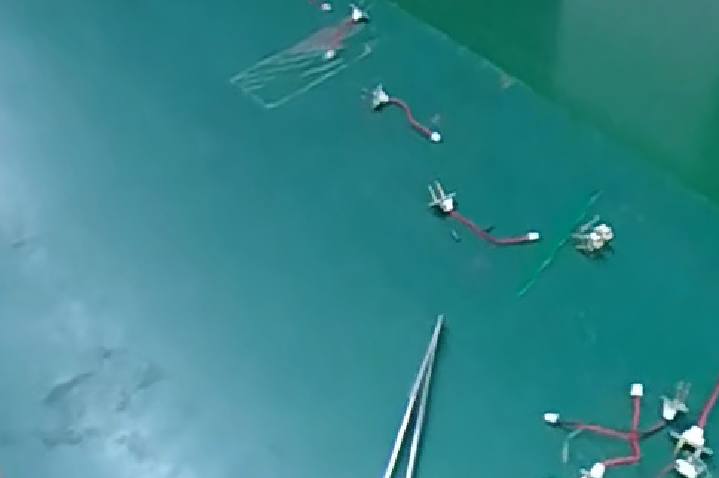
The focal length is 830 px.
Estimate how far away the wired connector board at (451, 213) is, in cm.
41.5
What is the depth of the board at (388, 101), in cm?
48.4
